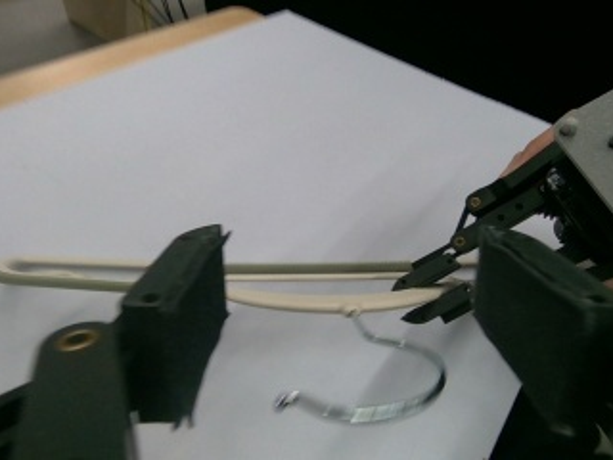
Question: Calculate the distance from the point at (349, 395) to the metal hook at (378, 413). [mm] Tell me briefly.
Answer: Roughly 19 mm in a straight line.

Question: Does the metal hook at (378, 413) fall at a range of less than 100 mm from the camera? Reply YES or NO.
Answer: NO

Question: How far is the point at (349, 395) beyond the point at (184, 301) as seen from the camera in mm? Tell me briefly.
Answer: About 176 mm further away.

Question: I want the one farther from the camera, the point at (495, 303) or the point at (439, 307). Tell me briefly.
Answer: That's the point at (439, 307).

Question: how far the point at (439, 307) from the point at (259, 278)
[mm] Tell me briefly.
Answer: ~118 mm

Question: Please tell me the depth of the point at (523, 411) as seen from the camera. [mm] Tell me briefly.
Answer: Approximately 257 mm.

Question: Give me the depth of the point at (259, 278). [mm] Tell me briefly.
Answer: Looks like 279 mm.

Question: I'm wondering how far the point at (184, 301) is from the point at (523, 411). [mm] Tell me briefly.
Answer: Close to 260 mm.

